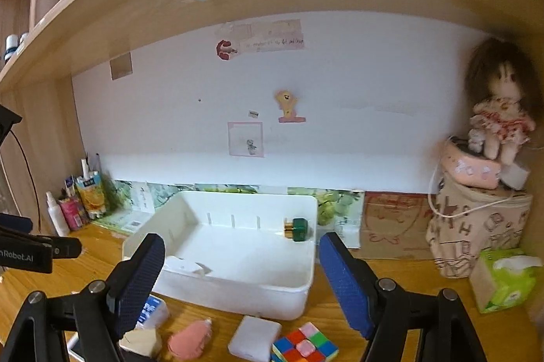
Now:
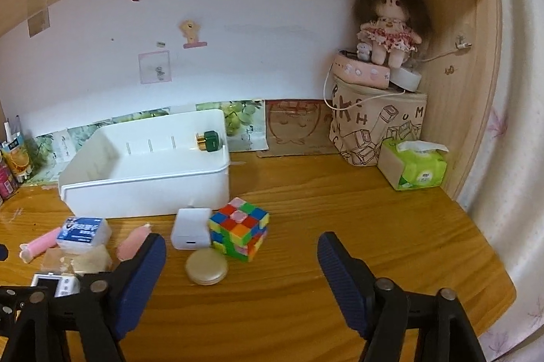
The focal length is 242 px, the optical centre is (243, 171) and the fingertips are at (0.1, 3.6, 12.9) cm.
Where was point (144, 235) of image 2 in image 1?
[203, 335]
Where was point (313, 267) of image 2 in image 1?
out of view
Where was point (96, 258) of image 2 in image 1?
[144, 339]
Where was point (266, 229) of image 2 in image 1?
[331, 361]
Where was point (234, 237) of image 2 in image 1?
out of view
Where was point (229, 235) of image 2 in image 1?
out of view
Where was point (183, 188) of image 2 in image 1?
[255, 295]
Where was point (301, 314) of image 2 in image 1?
out of view
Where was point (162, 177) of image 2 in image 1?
[235, 280]
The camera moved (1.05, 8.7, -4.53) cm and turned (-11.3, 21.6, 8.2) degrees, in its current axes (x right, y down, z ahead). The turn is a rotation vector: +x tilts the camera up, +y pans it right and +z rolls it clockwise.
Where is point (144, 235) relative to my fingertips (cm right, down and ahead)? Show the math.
Match in image 1: (203, 335)
Lens distortion: too large to triangulate
Depth by eye ≈ 32.6 cm
Right of the camera ≈ -14.5 cm
Down from the camera ≈ 9.5 cm
From the fingertips = (right, down, depth) − fingertips = (-14.5, 9.5, 32.6) − (0.1, 3.6, 12.9) = (-14.6, 5.9, 19.7) cm
Between the fingers? no
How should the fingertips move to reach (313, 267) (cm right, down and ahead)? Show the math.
Match in image 1: out of view, so can't triangulate
Depth by eye ≈ 28.8 cm
Right of the camera ≈ 9.2 cm
Down from the camera ≈ 12.5 cm
From the fingertips = (right, down, depth) − fingertips = (9.2, 12.5, 28.8) − (0.1, 3.6, 12.9) = (9.1, 8.9, 15.9) cm
Between the fingers? no
